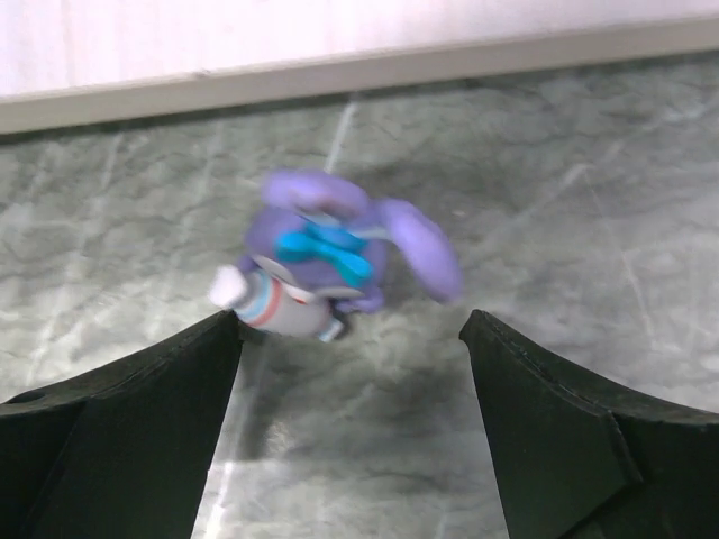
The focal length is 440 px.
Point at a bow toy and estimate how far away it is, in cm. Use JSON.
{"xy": [335, 246], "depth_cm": 9.4}
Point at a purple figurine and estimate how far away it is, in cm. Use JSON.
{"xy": [312, 264], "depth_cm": 10.0}
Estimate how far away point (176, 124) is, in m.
0.156
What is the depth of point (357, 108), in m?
0.155
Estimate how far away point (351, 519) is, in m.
0.150
